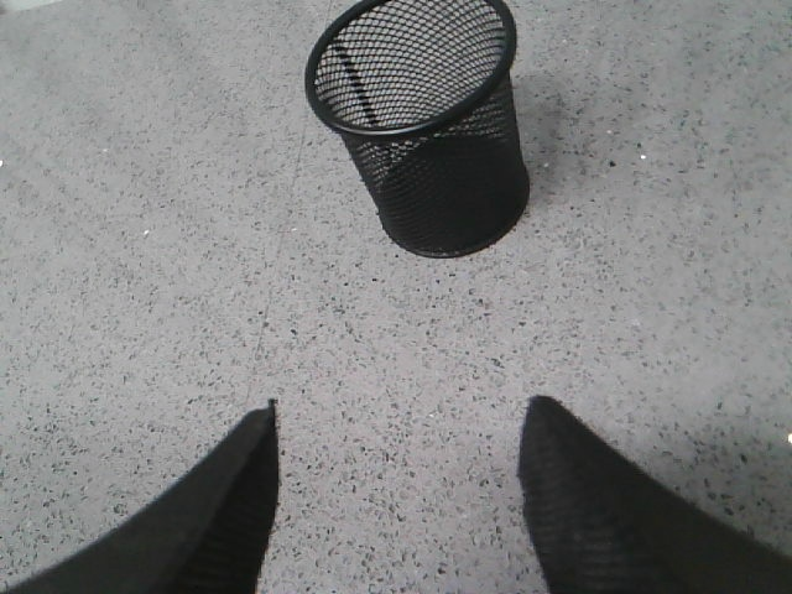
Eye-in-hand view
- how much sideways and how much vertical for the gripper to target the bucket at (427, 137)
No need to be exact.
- Right 1 cm; up 4 cm
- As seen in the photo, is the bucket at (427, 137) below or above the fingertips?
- Above
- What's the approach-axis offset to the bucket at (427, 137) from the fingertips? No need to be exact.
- 14 cm
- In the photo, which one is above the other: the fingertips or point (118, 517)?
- The fingertips
